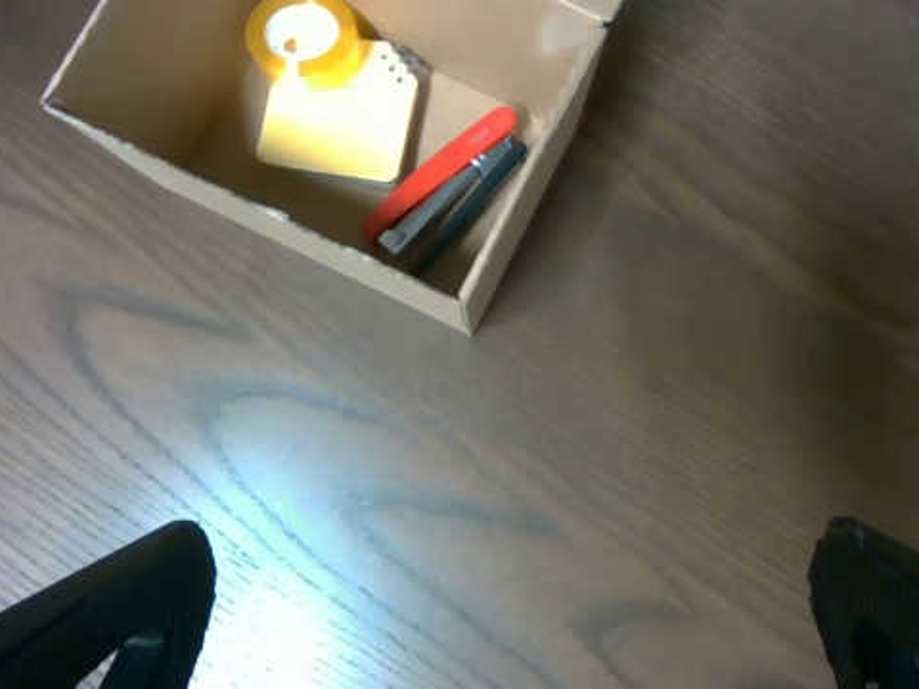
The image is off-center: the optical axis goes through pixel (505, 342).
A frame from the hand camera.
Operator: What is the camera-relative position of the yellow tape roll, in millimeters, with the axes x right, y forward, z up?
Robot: (-107, 332, 162)
